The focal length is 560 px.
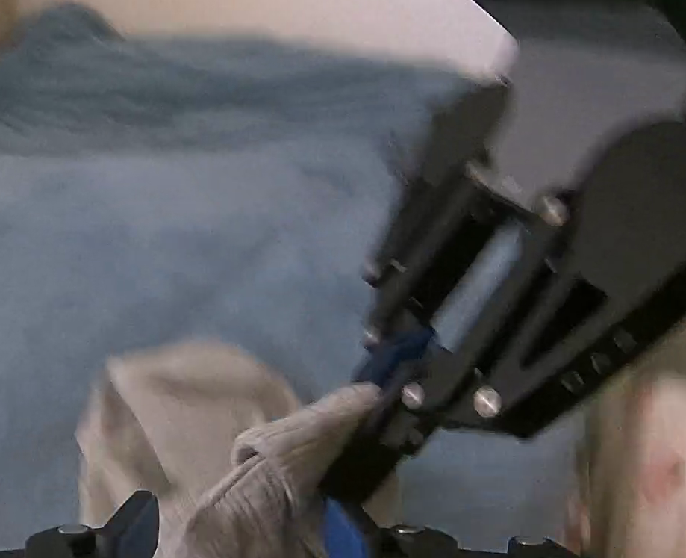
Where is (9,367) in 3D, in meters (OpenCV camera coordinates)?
(-0.294, 0.071, 0.426)

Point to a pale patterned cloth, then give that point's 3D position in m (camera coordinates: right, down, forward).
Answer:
[678, 482], at (0.294, 0.154, 0.389)

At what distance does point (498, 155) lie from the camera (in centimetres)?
11.7

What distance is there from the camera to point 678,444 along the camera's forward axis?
42.0cm

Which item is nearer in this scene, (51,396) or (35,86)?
(51,396)

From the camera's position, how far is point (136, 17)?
1.310m

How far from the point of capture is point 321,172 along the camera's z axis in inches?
29.11

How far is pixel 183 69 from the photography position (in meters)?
1.080

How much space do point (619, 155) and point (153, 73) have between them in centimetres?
117.9

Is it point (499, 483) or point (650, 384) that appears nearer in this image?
point (499, 483)

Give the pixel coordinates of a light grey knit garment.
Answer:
(215, 512)

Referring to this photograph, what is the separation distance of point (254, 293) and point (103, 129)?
2.491ft

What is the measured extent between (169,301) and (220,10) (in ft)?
3.227

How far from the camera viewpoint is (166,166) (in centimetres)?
67.1

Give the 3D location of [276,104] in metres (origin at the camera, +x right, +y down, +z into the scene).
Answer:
(-0.116, -0.335, 1.026)

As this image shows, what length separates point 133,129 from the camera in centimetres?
103.7

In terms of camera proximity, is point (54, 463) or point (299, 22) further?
point (299, 22)

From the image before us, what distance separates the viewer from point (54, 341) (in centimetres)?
45.0

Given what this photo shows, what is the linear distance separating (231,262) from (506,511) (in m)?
0.333
